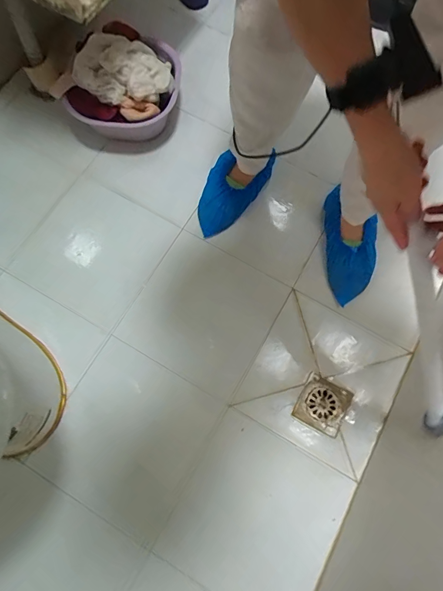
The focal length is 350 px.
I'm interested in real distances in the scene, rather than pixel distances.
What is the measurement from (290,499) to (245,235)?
573 millimetres

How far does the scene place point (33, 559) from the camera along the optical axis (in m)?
0.599

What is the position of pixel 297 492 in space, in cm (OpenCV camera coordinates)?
(15.0, 38.8, 68.2)

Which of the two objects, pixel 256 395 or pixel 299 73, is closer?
pixel 299 73

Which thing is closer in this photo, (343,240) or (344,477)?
(344,477)

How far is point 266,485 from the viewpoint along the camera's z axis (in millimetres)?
688

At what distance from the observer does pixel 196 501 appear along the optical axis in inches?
26.63

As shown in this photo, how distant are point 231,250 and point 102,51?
1.726 feet

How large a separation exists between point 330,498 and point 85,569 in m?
0.468

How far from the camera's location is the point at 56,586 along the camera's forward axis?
1.963 feet

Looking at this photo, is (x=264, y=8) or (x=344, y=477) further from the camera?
(x=344, y=477)

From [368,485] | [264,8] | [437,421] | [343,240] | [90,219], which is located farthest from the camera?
[90,219]

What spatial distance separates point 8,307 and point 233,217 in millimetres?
541

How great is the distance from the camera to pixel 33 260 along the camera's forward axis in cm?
82.1

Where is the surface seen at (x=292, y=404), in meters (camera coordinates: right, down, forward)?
(0.149, 0.230, 0.731)

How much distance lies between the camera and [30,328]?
29.13 inches

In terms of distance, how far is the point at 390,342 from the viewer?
2.481 ft

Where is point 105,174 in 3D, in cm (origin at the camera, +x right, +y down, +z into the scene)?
(-28.4, -29.5, 84.6)

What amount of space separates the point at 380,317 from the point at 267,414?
0.331 m

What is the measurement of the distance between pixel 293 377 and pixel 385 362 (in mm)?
202

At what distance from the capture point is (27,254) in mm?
805

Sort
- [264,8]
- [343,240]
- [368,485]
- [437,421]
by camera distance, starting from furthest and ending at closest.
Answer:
[343,240], [368,485], [437,421], [264,8]

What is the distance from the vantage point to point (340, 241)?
77.5cm
